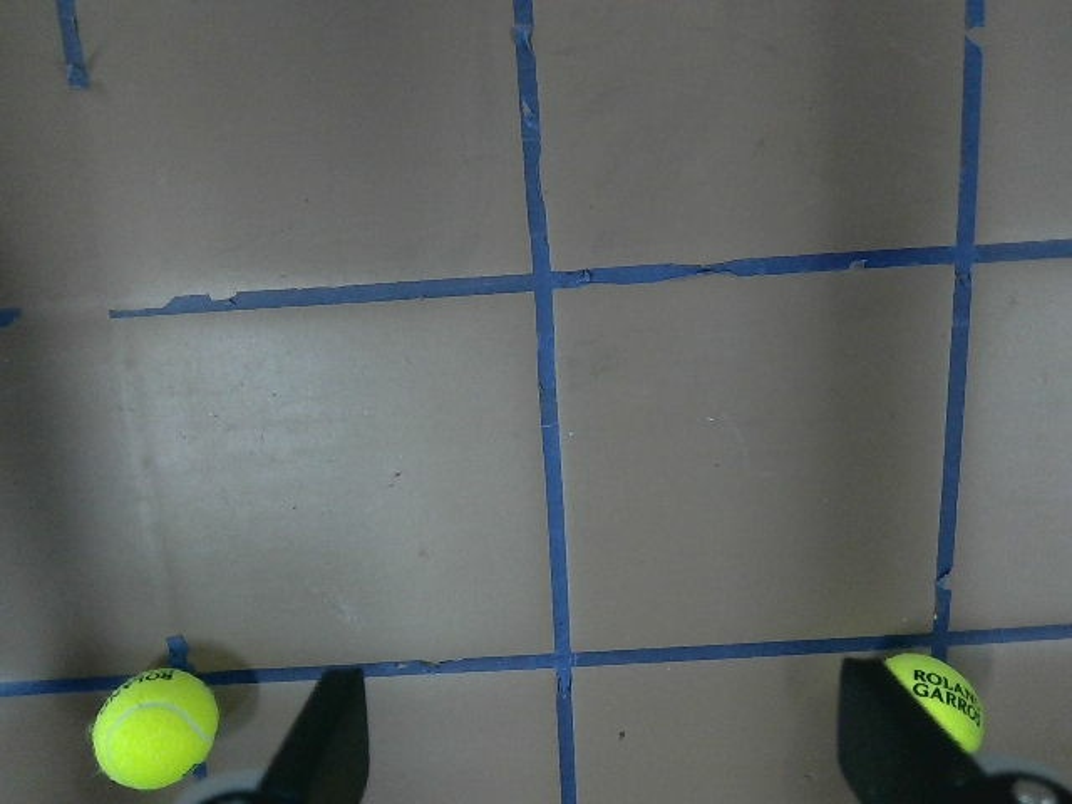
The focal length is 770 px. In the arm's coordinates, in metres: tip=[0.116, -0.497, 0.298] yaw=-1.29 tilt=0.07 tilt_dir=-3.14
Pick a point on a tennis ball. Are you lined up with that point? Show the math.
Tennis ball: pixel (154, 727)
Where the gripper would land: (571, 417)
Gap right in the picture ≈ -0.240 m
Gap up in the picture ≈ -0.166 m
Picture right, in the arm's axes = (cos(yaw), sin(yaw)) = (cos(-1.29), sin(-1.29)) = (0.277, -0.961)
Picture up, in the arm's axes = (-sin(yaw), cos(yaw)) = (0.961, 0.277)
Move = gap right × picture right + gap up × picture up = -0.240 × (0.277, -0.961) + (-0.166) × (0.961, 0.277) = (-0.226, 0.185) m
New position = tip + move = (0.116, -0.497) + (-0.226, 0.185) = (-0.110, -0.312) m
Distance to move = √((-0.226)² + 0.185²) = 0.292 m
Lined up (within 0.02 m)? 0.292 ≥ 0.02, so no
